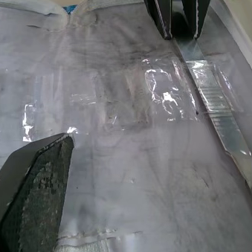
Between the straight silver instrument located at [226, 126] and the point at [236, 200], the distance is 1 inch.
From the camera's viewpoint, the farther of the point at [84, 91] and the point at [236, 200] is the point at [84, 91].
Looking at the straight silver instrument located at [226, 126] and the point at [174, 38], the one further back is the point at [174, 38].
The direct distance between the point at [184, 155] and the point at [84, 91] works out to 2 inches.
